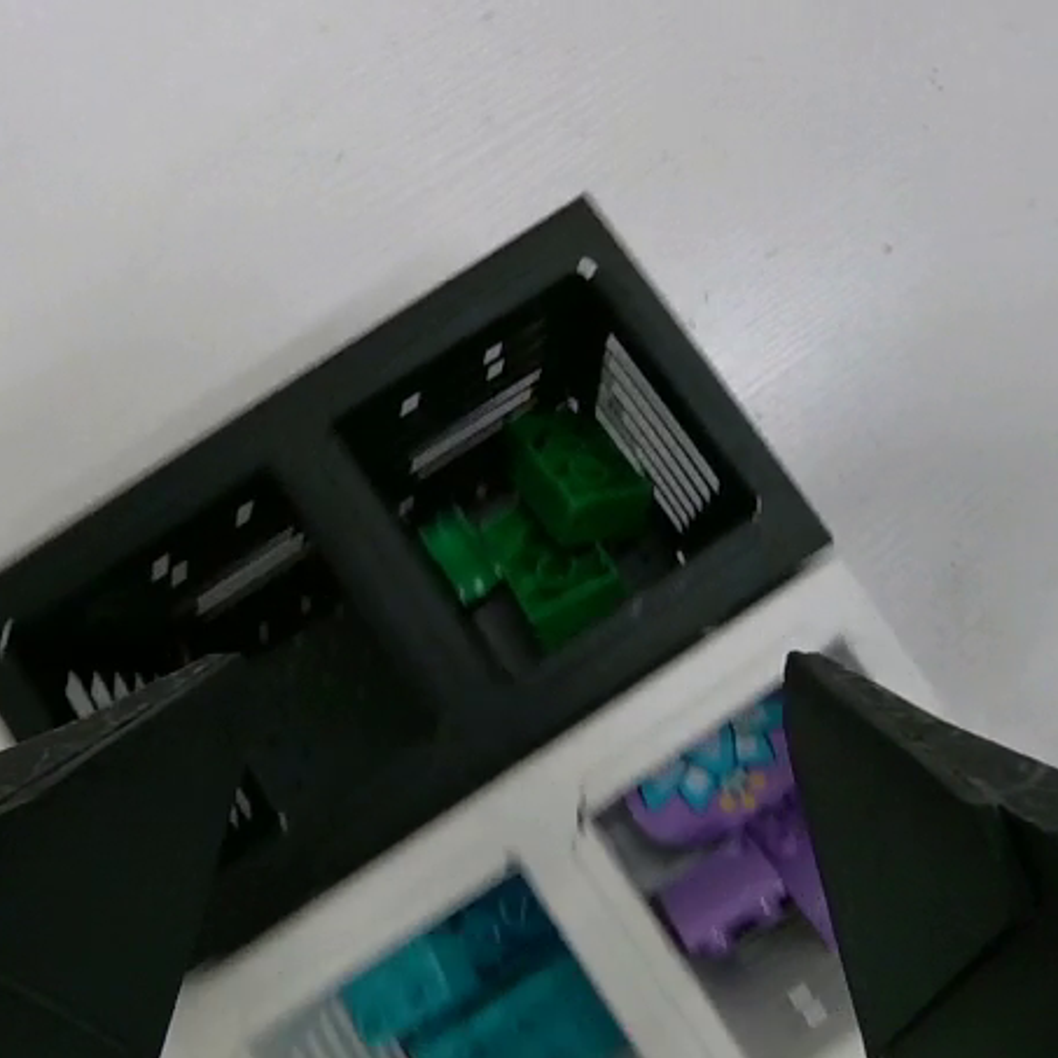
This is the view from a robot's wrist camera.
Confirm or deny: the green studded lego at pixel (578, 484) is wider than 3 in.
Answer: no
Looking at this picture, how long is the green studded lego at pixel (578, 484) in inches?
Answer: I'd say 2.1 in.
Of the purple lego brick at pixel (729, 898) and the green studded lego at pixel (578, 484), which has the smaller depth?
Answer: The purple lego brick.
